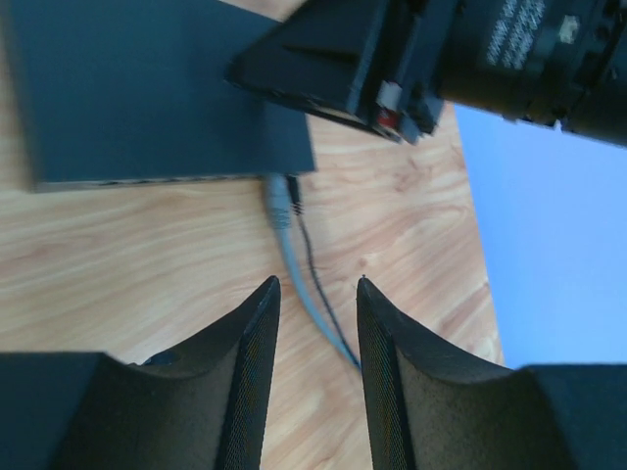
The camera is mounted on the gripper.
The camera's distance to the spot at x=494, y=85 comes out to 0.153m.
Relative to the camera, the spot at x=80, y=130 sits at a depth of 0.157m.
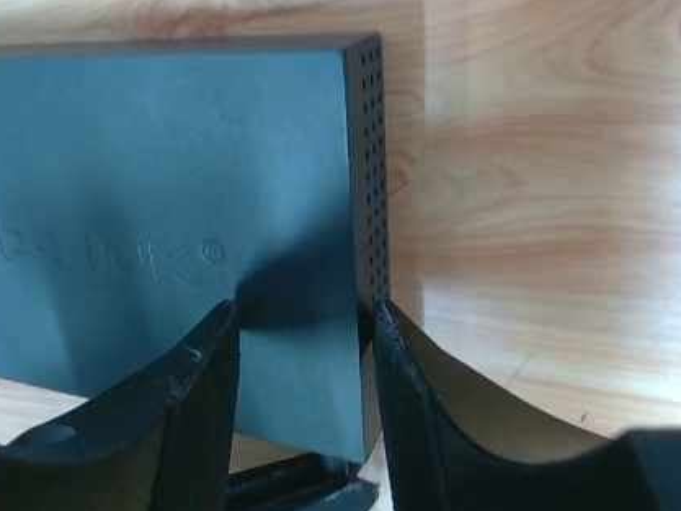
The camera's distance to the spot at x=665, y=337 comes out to 0.144m.
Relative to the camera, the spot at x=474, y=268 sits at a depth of 0.153m.
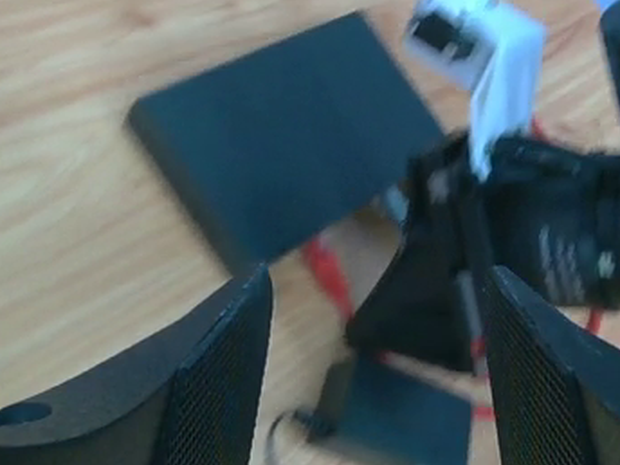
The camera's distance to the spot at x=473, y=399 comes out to 0.386m.
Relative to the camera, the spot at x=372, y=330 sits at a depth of 0.336m.
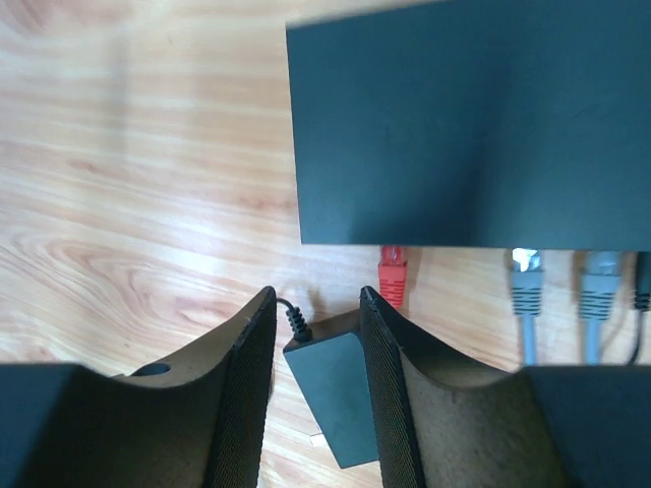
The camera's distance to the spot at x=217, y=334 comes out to 0.096m.
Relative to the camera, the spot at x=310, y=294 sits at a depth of 0.227m.
